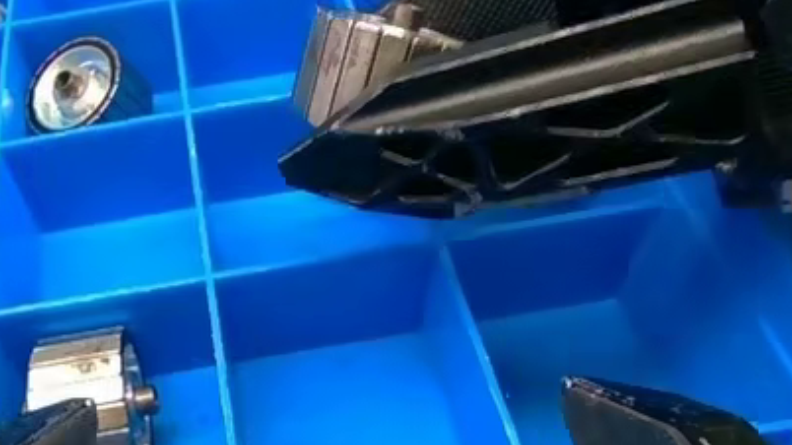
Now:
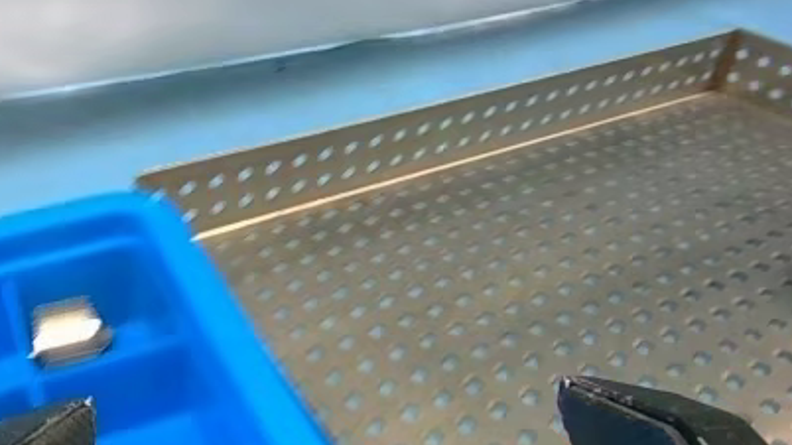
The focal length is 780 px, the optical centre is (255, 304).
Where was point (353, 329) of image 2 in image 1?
out of view
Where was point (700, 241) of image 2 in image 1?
out of view
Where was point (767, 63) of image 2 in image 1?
out of view
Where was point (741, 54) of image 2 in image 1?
out of view
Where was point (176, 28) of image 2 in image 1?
out of view
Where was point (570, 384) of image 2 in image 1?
on the gripper
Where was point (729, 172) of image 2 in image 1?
out of view
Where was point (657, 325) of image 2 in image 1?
out of view
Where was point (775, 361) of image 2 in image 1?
out of view
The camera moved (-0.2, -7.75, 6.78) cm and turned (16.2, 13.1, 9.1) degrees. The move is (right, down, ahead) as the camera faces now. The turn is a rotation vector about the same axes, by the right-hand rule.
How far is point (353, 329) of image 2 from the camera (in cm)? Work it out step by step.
In image 1: out of view, so can't triangulate
Estimated depth ≈ 31.0 cm
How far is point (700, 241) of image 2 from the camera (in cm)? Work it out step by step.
In image 1: out of view, so can't triangulate
Estimated depth ≈ 36.5 cm
